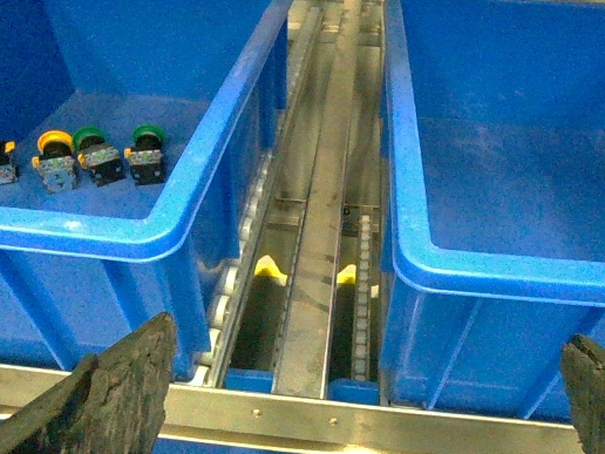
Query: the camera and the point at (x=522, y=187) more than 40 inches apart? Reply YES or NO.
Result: NO
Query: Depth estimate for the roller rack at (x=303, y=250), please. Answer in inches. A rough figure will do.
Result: Approximately 18 inches
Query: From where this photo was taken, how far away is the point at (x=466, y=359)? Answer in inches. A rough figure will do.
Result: Approximately 11 inches
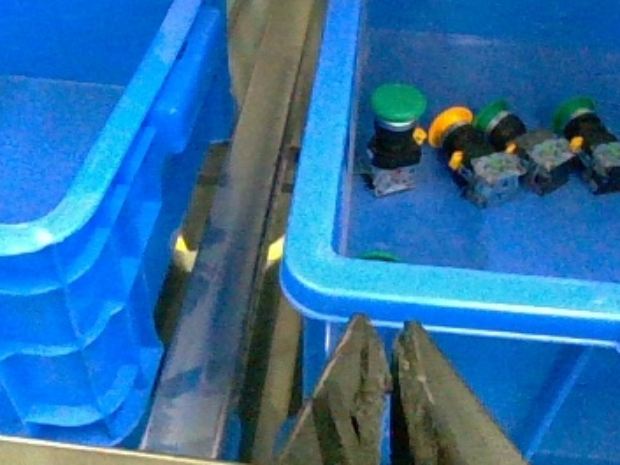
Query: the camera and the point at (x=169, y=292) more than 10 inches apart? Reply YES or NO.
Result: YES
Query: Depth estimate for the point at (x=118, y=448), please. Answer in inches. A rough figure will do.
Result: Approximately 15 inches
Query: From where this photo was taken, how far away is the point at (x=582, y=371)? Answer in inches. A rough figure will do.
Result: Approximately 11 inches
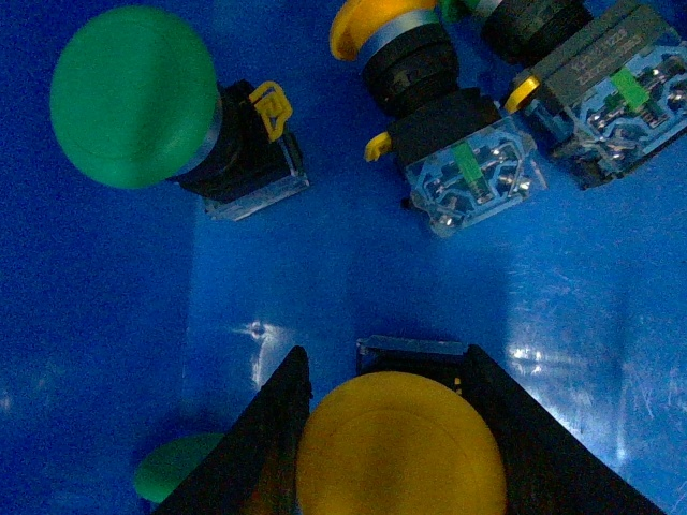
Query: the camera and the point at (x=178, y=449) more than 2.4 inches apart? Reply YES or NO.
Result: YES
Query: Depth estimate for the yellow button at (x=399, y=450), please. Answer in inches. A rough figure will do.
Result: Approximately 3 inches
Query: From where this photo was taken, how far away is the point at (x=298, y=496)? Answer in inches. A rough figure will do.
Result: Approximately 3 inches
